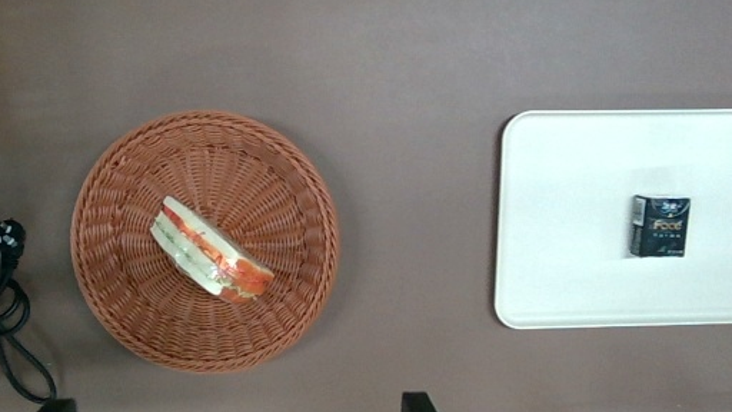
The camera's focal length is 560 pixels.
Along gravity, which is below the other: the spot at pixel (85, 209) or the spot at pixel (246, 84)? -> spot at pixel (246, 84)
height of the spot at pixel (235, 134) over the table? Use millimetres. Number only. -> 35
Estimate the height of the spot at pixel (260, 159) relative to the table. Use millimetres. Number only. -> 17
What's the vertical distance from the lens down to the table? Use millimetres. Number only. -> 653
